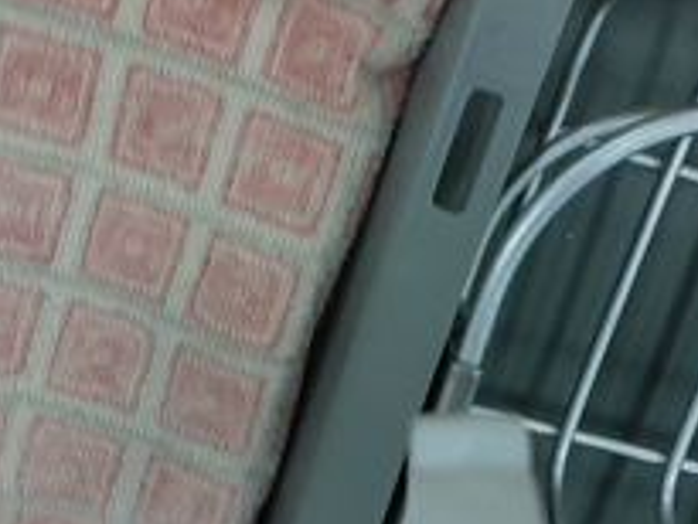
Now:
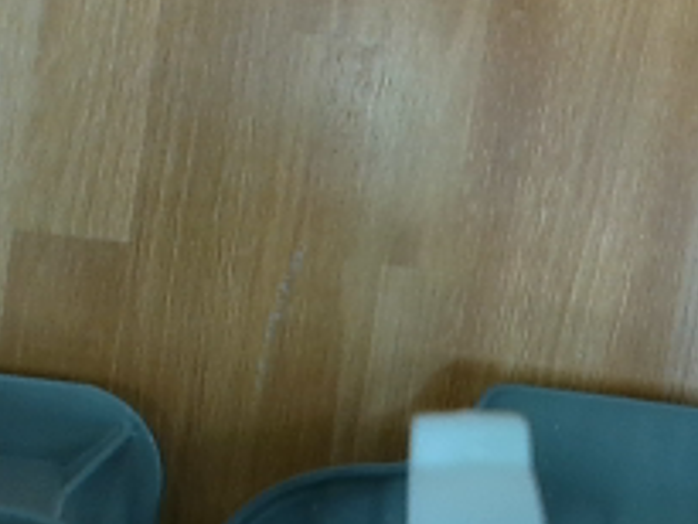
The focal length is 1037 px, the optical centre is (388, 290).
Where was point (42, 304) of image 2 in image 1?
out of view
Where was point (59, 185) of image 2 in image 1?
out of view
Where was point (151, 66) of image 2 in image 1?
out of view
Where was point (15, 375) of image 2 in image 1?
out of view
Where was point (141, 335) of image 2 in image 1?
out of view
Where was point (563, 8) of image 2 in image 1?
out of view
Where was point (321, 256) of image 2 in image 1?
out of view
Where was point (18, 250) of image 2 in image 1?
out of view
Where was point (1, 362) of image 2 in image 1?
out of view
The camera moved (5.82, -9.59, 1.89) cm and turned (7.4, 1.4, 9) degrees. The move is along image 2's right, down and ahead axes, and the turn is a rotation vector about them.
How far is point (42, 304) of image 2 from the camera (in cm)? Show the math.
In image 1: out of view, so can't triangulate
Depth by eye: about 25.8 cm
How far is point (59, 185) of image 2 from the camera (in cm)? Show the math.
In image 1: out of view, so can't triangulate
Depth by eye: about 25.5 cm
